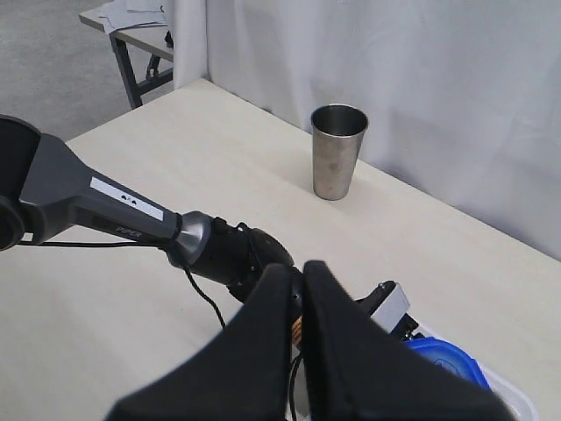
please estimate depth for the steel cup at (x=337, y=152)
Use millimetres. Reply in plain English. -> The steel cup at (x=337, y=152) lies at roughly 655 millimeters from the camera.
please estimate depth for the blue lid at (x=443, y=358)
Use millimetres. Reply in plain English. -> The blue lid at (x=443, y=358) lies at roughly 357 millimeters from the camera.
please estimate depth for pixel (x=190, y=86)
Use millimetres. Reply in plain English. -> Pixel (x=190, y=86) lies at roughly 1007 millimeters from the camera.
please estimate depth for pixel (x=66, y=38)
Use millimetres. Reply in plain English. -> Pixel (x=66, y=38) lies at roughly 2974 millimeters from the camera.
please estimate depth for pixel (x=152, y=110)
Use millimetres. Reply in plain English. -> Pixel (x=152, y=110) lies at roughly 934 millimeters from the camera.
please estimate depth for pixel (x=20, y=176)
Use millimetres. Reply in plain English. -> Pixel (x=20, y=176) lies at roughly 291 millimeters from the camera.
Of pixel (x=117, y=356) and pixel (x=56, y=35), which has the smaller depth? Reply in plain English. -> Between pixel (x=117, y=356) and pixel (x=56, y=35), the one closer to the camera is pixel (x=117, y=356).
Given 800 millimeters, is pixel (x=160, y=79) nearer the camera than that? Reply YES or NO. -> NO.
